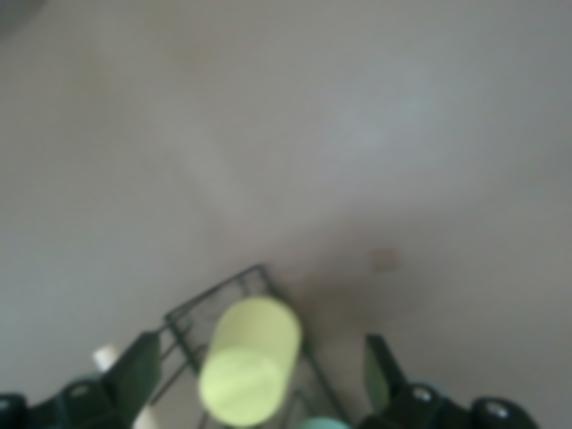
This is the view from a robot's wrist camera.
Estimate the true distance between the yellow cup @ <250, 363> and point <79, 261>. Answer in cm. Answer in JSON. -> {"answer_cm": 29.6}
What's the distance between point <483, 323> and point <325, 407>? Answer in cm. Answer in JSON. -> {"answer_cm": 18.8}
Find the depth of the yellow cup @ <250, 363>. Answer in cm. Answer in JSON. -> {"answer_cm": 23.2}
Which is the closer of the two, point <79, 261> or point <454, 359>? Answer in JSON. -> {"answer": "point <454, 359>"}
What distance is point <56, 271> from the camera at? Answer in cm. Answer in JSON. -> {"answer_cm": 42.4}
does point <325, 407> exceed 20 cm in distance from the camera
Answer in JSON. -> {"answer": true}
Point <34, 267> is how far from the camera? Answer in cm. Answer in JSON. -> {"answer_cm": 43.0}
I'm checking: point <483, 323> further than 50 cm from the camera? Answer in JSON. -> {"answer": false}
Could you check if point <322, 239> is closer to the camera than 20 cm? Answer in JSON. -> {"answer": false}
